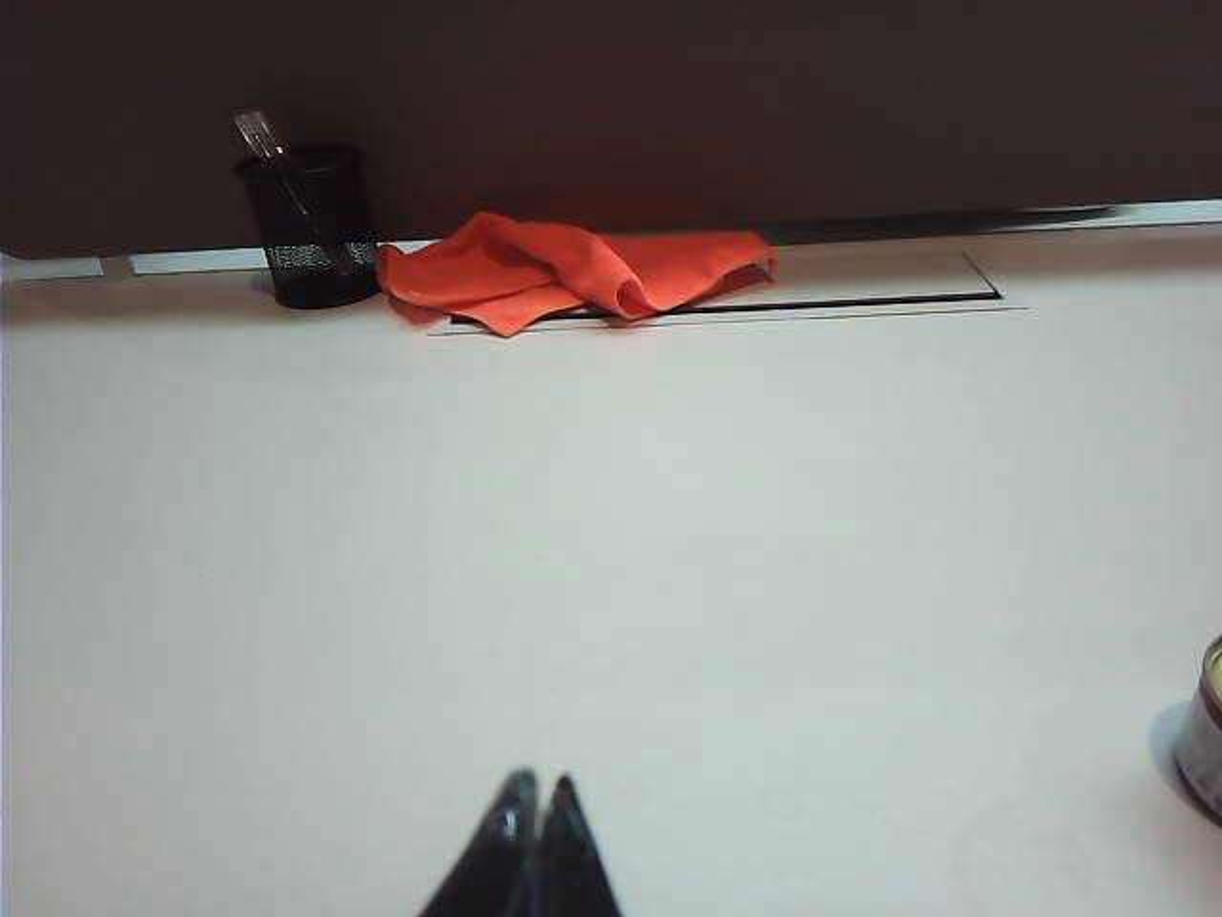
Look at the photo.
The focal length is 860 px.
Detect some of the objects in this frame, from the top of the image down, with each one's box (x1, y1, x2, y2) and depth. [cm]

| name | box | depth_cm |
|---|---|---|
| black mesh pen holder | [237, 143, 378, 309] | 62.9 |
| red cloth | [376, 212, 771, 336] | 66.2 |

